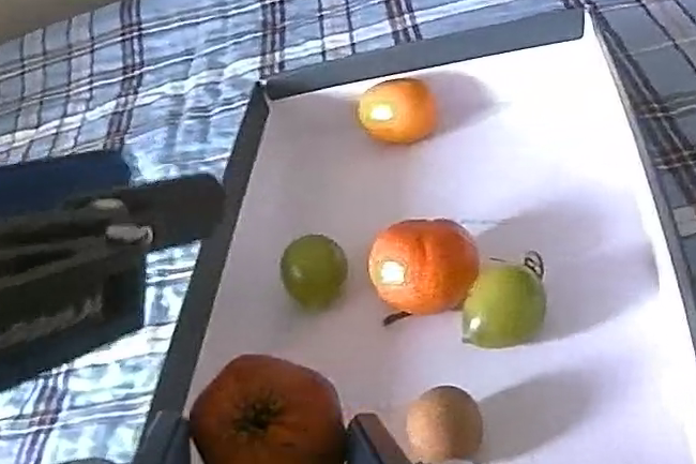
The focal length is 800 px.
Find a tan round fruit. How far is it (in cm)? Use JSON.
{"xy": [443, 423], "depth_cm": 23.2}
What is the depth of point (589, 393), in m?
0.243
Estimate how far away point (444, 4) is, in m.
0.469
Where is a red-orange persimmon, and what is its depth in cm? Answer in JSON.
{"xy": [267, 445], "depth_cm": 12.9}
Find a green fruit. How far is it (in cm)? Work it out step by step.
Position in the image: (504, 305)
Opposite edges: (503, 262), (503, 348)
Size in pixels = 348 - 262 = 86 px
Physical size ≈ 2.9 cm
Distance from the camera = focal length * physical size / size in pixels = 800 * 2.9 / 86 = 27.0 cm
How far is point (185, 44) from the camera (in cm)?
55.3
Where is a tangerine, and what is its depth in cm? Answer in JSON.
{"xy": [422, 266], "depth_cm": 27.6}
